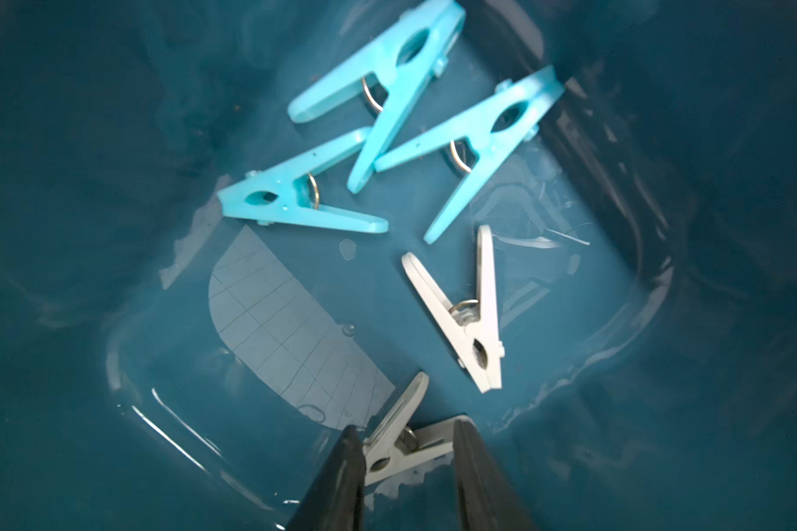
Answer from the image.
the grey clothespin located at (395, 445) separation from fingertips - 3 cm
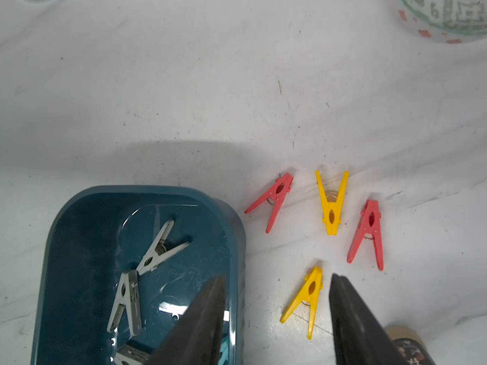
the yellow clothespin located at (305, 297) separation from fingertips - 13 cm
